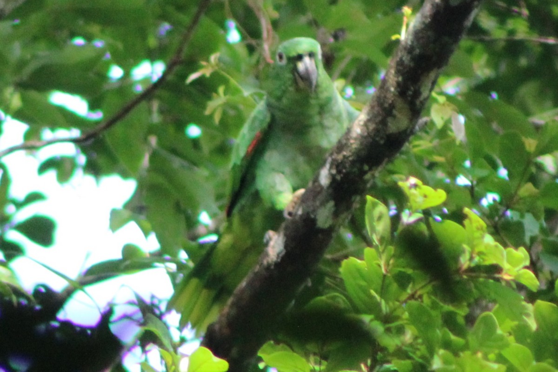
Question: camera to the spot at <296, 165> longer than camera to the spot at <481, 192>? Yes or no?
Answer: yes

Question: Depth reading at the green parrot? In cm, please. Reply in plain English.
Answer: Around 108.3 cm.

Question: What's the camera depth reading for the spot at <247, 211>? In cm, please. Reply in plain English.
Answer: It's roughly 109.9 cm from the lens.

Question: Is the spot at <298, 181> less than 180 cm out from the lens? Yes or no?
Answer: yes

